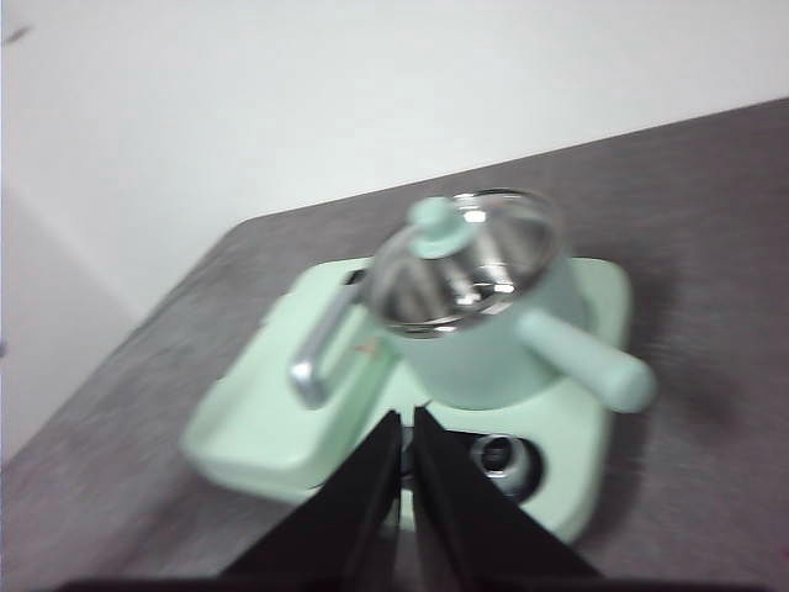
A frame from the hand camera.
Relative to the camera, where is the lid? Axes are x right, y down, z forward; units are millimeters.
(48, -30, 401)
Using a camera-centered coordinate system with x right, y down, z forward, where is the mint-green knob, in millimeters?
(29, -44, 391)
